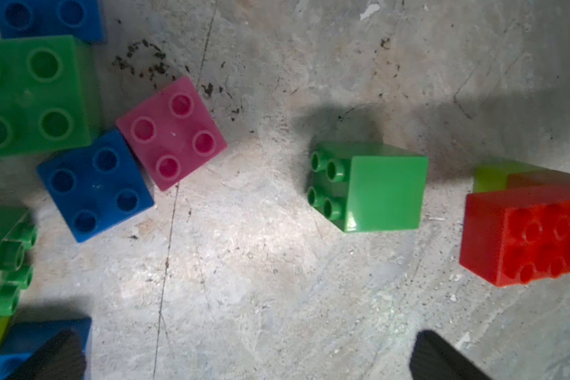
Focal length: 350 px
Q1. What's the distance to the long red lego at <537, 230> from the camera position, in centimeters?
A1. Somewhere near 14.3 cm.

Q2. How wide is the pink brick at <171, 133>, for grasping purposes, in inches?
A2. 1.3 in or so.

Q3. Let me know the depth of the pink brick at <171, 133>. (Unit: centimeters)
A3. It's about 13.7 cm away.

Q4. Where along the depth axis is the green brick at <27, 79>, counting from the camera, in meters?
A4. About 0.102 m.

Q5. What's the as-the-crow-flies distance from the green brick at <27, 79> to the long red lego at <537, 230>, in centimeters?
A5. 19.5 cm

